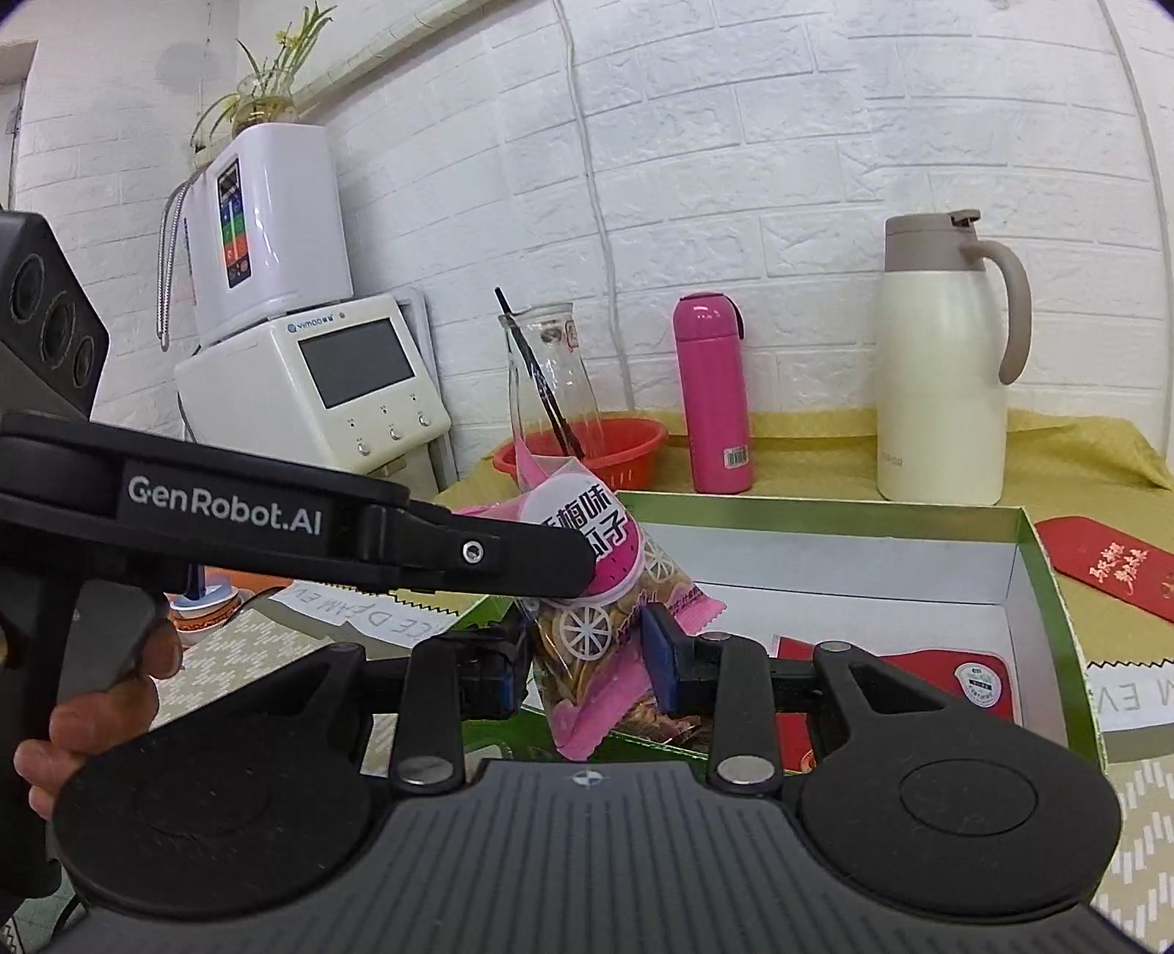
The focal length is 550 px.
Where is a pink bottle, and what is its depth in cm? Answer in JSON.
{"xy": [706, 323], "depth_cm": 49.0}
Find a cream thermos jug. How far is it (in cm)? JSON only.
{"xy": [947, 369], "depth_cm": 37.0}
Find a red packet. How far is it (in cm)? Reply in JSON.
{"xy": [980, 677], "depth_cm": 19.8}
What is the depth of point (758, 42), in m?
0.424
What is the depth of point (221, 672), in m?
0.339
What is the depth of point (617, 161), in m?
0.550
